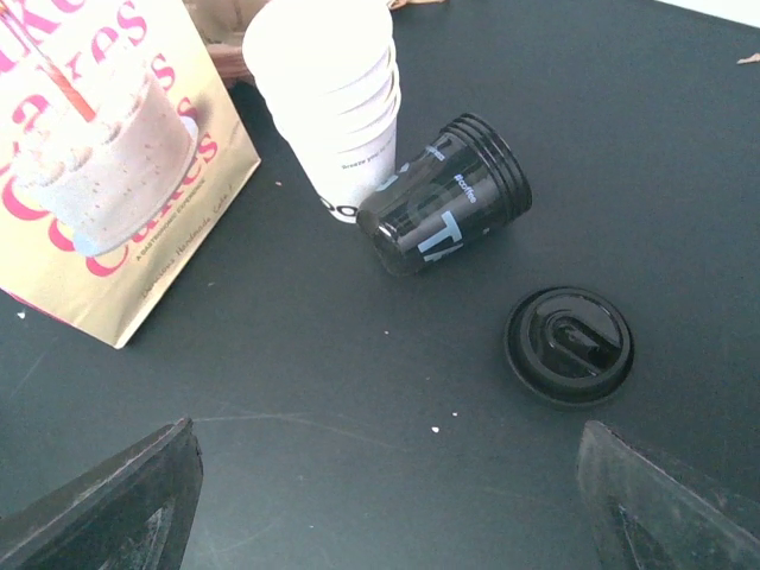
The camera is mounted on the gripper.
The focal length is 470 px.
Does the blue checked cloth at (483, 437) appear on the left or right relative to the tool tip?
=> I'd need a view that shows the blue checked cloth, and this one doesn't.
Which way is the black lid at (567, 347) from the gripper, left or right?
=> Looks like right.
